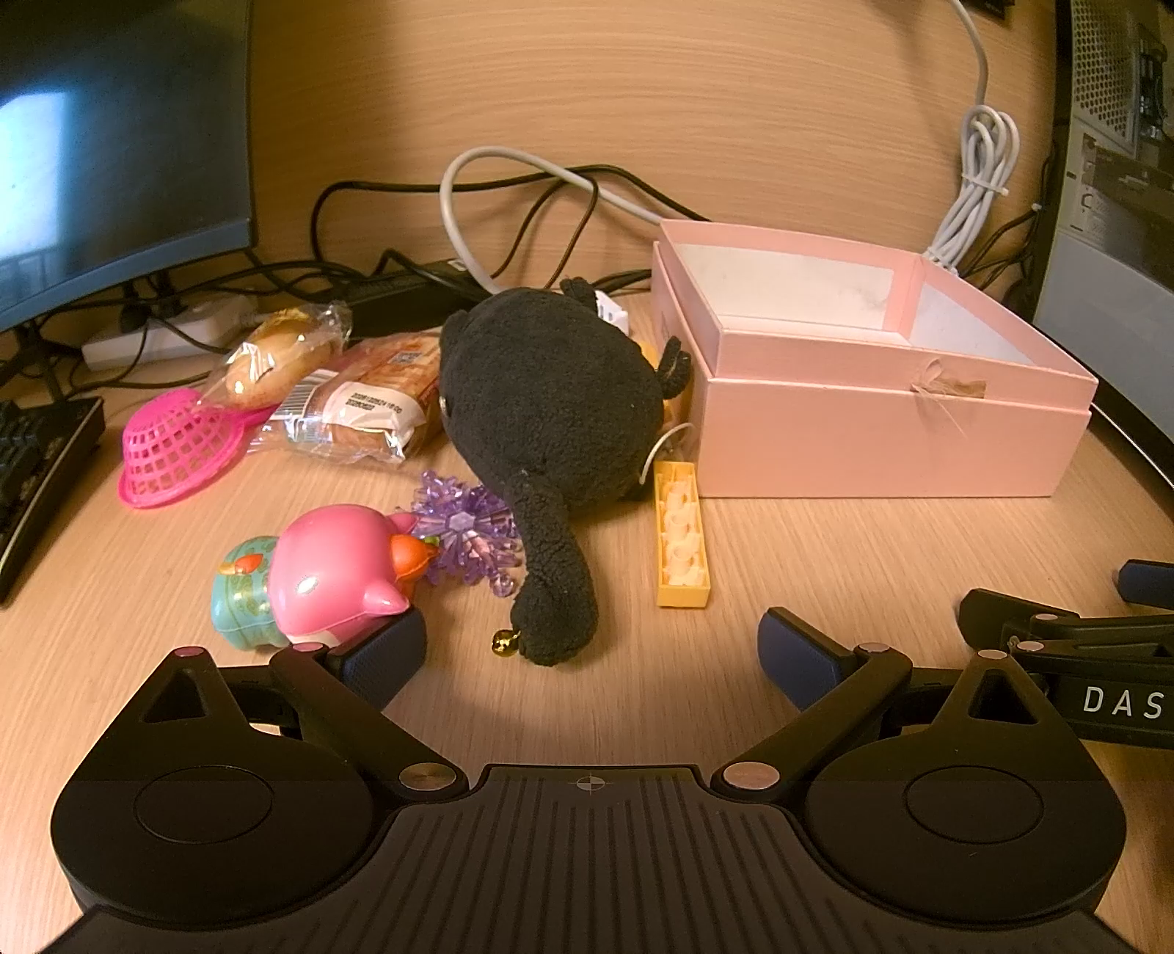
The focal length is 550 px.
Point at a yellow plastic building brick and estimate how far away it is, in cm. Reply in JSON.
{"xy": [683, 540], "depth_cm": 17.6}
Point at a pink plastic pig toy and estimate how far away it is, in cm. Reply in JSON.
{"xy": [345, 573], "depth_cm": 12.7}
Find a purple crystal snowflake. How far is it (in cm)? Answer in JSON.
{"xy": [467, 533], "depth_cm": 18.4}
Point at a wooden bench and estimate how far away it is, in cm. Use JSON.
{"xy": [844, 573], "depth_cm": 18.0}
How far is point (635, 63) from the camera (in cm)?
29.4
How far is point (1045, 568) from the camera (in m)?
0.175
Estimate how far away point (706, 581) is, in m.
0.163
